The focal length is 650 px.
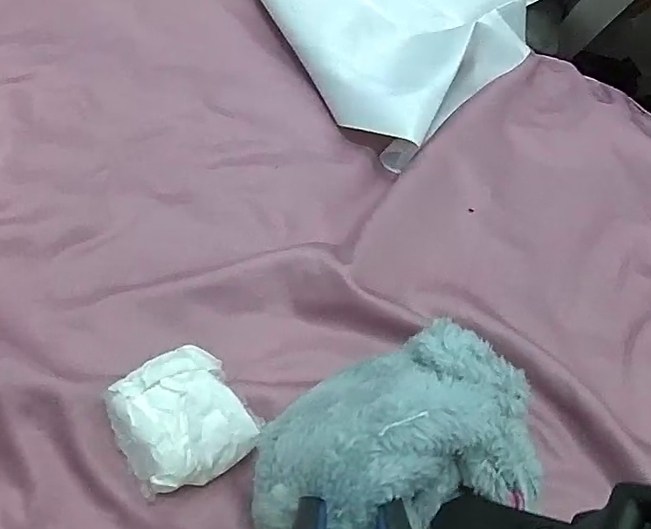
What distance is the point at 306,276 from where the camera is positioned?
10.34 inches

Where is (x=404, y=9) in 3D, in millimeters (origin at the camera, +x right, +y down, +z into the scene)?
(51, -174, 414)

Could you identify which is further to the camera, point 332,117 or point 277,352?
point 332,117

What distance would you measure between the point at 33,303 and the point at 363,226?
14.2 centimetres

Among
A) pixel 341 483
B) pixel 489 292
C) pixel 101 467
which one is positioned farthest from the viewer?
pixel 489 292

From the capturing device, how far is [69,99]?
0.31 m

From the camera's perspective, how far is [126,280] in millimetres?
252

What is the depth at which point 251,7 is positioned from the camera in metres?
0.38

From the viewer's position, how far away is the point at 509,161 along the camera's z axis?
34.3 cm

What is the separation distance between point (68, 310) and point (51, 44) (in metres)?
0.18

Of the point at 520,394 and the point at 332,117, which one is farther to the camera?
the point at 332,117

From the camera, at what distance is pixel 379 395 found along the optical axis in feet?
0.54

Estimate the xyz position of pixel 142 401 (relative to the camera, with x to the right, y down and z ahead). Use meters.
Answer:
(-0.057, 0.041, 0.193)

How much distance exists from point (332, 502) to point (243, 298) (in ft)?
0.41

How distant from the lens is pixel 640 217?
340mm

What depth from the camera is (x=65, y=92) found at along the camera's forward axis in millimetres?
311

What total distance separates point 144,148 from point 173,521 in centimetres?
17.5

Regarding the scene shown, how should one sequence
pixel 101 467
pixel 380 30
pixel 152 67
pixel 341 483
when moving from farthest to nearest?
pixel 380 30
pixel 152 67
pixel 101 467
pixel 341 483

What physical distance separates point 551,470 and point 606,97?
0.895 ft

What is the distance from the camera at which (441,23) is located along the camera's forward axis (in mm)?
404

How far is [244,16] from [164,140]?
0.12 meters

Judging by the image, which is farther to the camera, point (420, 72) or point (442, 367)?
point (420, 72)

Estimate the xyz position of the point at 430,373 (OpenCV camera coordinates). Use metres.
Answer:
(0.029, 0.030, 0.176)
